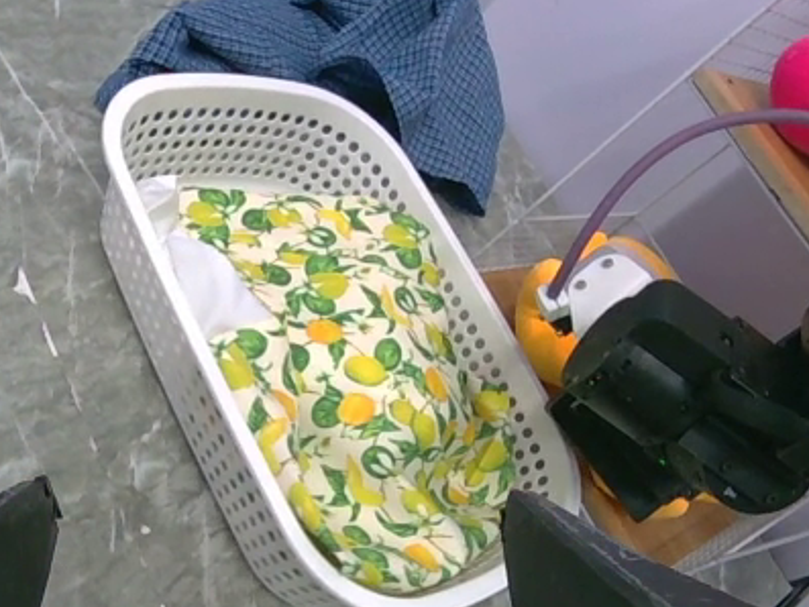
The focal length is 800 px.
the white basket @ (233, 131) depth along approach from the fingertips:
39.1 cm.
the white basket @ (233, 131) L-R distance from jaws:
Left 4.9 cm.
